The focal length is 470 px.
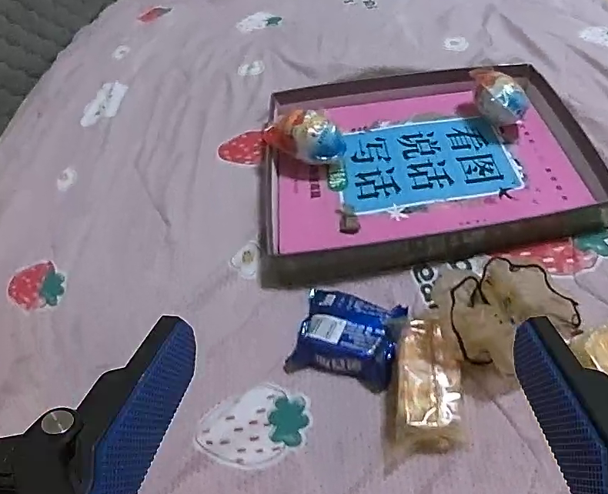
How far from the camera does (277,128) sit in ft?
1.46

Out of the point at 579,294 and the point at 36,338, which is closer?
the point at 579,294

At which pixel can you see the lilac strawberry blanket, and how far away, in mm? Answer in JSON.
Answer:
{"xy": [182, 98], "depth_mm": 566}

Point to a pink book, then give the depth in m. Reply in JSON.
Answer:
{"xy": [305, 218], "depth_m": 0.420}

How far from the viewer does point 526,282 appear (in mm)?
298

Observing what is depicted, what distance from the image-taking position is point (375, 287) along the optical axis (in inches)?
14.48

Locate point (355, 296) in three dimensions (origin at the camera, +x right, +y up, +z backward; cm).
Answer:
(3.7, -3.6, -34.3)

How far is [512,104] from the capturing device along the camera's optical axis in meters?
0.42

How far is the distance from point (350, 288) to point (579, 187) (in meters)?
0.23

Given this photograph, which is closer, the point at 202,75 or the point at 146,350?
the point at 146,350

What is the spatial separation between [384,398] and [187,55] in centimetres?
54.7

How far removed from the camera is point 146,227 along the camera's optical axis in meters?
0.43

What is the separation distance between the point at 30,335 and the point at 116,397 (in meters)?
0.35

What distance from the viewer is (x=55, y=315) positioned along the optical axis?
0.38m

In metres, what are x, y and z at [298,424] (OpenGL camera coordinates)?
(-0.006, -0.116, -0.296)

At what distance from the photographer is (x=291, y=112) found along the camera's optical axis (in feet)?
1.45

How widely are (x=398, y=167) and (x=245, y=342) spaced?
219mm

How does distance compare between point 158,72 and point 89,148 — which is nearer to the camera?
point 89,148

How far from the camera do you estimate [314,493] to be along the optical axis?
0.26 metres
